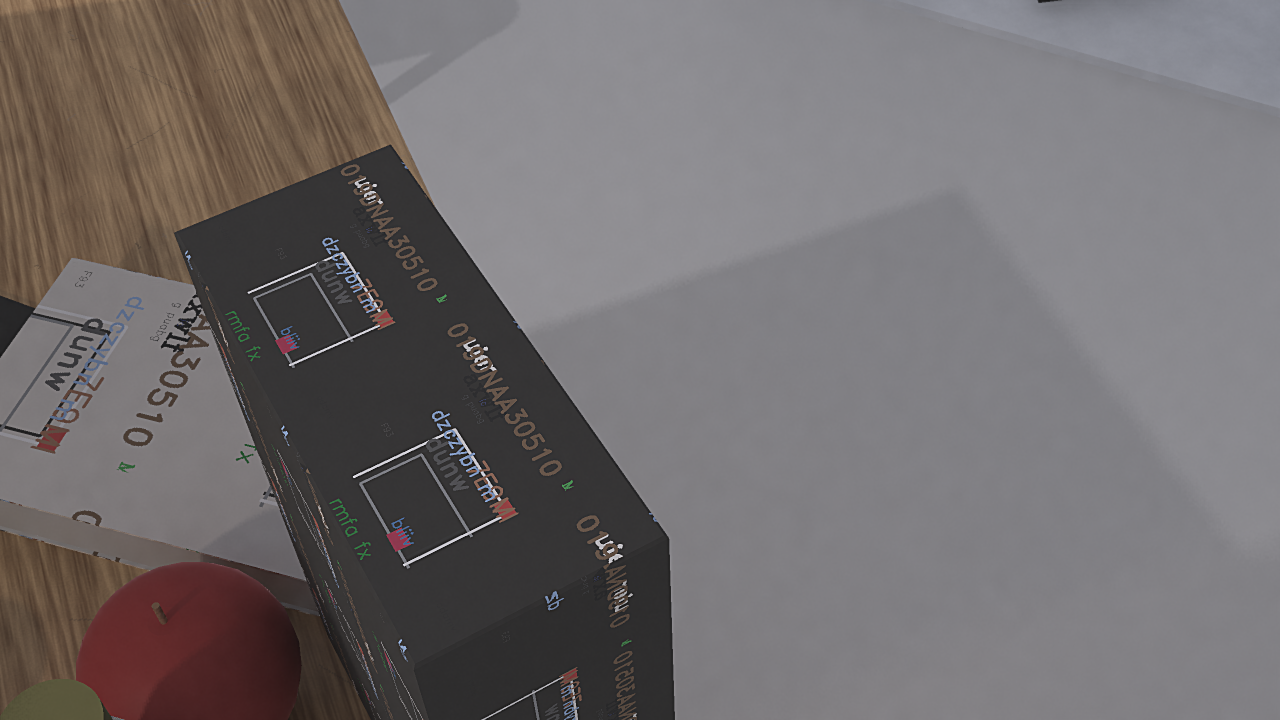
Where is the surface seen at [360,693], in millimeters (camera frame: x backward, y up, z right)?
(-559, -118, -99)

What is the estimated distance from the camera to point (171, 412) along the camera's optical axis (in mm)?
629

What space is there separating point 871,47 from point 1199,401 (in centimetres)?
66.0

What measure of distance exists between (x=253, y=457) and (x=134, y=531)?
2.05 inches

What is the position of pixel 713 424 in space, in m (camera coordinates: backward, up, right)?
(-1.690, -0.069, 0.079)

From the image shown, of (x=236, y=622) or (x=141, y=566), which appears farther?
(x=141, y=566)

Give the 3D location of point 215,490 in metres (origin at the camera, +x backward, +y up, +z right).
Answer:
(-0.605, -0.050, -0.163)

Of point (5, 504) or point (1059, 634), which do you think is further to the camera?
point (1059, 634)

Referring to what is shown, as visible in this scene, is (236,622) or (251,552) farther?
(251,552)

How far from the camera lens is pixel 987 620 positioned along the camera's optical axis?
1532mm

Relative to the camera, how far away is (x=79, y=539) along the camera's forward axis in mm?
616

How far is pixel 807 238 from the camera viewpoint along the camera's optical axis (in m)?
1.855

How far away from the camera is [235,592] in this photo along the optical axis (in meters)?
0.535

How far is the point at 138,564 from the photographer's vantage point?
616mm

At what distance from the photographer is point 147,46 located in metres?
0.813

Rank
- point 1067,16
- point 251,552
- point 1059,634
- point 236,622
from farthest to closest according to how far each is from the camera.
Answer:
point 1067,16 → point 1059,634 → point 251,552 → point 236,622

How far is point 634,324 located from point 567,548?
1429 millimetres

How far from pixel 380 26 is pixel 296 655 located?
5.531 feet

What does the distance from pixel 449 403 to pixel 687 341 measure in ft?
4.548

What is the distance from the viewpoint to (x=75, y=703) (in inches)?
17.29

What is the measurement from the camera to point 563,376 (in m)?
1.737

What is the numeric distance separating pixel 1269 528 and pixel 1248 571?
0.059m

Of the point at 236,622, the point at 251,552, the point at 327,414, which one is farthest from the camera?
the point at 251,552
